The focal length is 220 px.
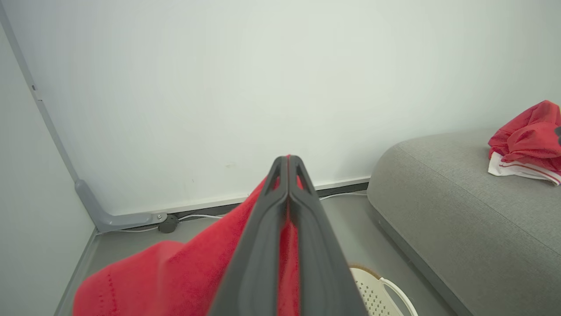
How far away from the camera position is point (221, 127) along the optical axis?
573 millimetres

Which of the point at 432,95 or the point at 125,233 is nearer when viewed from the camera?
the point at 125,233

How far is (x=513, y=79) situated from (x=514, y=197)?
2.446 feet

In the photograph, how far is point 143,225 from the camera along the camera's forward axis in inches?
23.93

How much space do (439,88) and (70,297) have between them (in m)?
1.166

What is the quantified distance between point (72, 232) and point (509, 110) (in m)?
1.591

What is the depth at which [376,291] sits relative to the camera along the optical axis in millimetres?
424

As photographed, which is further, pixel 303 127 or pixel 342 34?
pixel 303 127

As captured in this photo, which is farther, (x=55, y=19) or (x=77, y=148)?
(x=77, y=148)

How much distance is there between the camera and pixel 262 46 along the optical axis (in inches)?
19.82

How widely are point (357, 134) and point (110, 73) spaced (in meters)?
0.688

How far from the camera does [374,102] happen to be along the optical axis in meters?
0.678

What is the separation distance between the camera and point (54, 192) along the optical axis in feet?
1.397

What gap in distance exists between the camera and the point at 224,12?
448mm

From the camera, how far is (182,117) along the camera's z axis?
52.9cm

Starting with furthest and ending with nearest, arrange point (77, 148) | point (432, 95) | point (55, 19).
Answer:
point (432, 95) → point (77, 148) → point (55, 19)

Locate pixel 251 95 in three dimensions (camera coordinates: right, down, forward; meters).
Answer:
(-0.073, -0.144, 0.553)

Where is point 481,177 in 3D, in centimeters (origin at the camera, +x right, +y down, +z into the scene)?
(41.5, 5.4, 42.7)

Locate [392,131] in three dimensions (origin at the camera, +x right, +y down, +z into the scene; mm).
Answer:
(403, -70, 765)

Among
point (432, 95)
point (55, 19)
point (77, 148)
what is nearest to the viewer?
point (55, 19)

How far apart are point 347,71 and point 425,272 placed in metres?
0.552

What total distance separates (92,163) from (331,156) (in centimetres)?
67.6

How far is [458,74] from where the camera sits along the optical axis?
0.708 metres
